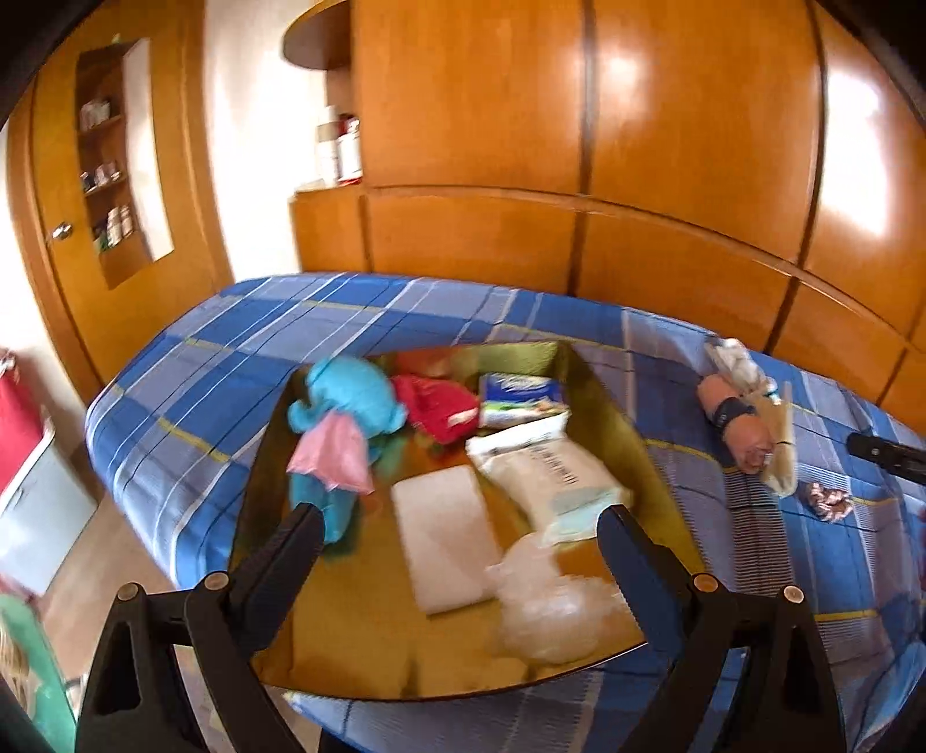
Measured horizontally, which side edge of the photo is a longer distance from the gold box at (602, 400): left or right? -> left
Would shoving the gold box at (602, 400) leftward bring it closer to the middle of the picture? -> yes
